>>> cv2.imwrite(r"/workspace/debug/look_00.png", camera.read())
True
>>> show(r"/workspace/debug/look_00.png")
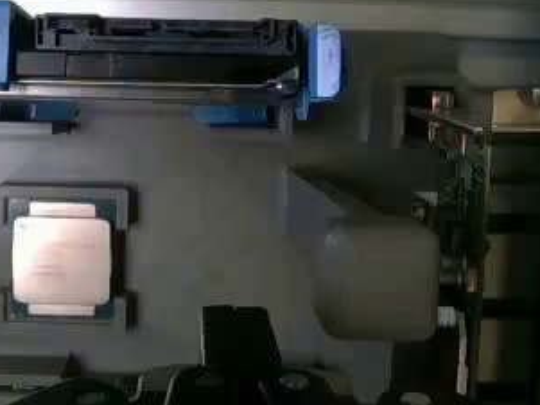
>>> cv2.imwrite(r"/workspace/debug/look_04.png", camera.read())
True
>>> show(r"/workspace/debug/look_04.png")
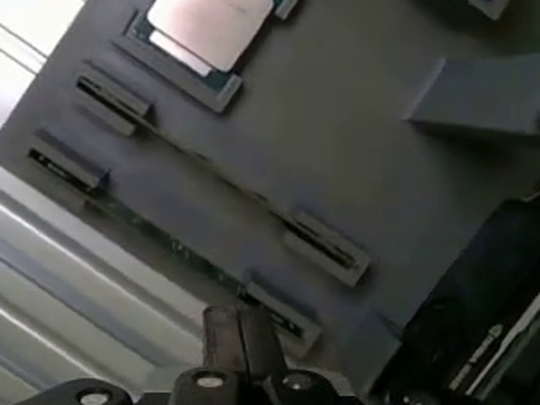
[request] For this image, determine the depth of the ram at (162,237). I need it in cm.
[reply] 31 cm
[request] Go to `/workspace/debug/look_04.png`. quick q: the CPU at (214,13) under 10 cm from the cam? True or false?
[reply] false
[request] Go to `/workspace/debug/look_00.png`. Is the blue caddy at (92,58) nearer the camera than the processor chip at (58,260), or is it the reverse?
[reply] the blue caddy
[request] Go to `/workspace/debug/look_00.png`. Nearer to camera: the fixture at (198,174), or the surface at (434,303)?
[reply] the surface at (434,303)
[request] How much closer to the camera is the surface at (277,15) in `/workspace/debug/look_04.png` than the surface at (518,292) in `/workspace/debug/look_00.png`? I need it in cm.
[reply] 5 cm
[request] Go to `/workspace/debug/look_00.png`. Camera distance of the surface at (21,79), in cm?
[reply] 15 cm
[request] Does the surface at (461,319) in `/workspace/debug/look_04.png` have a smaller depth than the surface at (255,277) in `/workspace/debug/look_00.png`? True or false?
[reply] true
